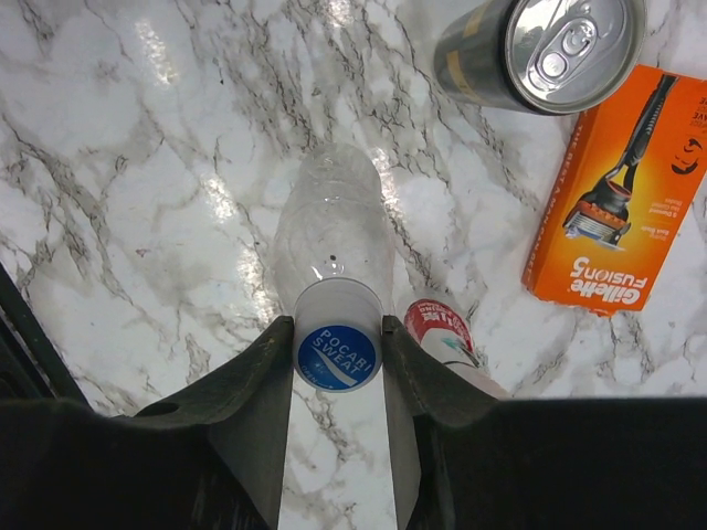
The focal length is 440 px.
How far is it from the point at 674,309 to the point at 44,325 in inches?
21.70

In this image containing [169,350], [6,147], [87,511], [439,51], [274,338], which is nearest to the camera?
[87,511]

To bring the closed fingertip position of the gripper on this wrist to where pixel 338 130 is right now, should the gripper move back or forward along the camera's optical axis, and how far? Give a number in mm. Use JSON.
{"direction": "forward", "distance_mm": 164}

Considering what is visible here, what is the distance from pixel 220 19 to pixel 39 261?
0.23 meters

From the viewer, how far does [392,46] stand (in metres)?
0.29

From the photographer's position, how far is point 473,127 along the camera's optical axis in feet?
1.04

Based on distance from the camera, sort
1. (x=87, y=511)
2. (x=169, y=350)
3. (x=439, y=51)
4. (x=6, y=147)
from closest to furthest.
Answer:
(x=87, y=511) → (x=439, y=51) → (x=6, y=147) → (x=169, y=350)

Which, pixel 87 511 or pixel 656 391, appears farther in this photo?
pixel 656 391

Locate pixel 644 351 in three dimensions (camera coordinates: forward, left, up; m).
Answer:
(0.406, -0.273, -0.080)

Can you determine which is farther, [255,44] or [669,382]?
[669,382]

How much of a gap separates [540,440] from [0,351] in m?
0.47

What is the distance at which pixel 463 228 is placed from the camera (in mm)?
347

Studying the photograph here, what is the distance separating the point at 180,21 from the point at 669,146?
0.35m

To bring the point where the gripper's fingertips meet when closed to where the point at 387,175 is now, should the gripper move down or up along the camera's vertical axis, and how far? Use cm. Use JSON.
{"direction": "up", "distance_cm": 8.9}

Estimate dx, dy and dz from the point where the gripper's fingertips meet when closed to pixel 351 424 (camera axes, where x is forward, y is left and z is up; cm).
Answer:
(26.9, -0.2, -13.2)

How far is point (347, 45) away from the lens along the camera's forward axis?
0.29 meters

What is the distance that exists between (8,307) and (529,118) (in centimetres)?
44.2

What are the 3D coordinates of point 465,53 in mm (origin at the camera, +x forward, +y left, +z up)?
(215, -55, 107)

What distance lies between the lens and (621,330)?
395mm

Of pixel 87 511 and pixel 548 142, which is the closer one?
pixel 87 511

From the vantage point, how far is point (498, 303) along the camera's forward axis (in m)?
0.38

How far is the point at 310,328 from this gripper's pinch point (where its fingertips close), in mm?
19

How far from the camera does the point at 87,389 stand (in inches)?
15.18

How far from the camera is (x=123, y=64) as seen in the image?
0.29m

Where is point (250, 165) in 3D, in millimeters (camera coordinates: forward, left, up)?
(319, 78, 75)

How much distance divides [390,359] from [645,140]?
0.30m

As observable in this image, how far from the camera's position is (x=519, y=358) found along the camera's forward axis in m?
0.40
